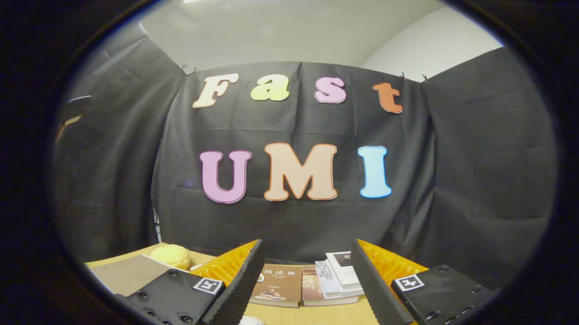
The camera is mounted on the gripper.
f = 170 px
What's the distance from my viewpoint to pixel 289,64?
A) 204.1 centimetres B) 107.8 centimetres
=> B
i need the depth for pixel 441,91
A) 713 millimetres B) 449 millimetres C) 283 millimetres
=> A
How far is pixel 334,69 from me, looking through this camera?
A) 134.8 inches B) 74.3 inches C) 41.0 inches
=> C
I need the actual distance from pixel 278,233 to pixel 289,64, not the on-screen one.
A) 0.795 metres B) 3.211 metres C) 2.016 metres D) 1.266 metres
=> D
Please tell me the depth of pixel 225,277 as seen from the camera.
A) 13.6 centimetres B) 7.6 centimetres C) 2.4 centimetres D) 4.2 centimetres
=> B
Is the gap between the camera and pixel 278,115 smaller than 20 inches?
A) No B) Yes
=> A
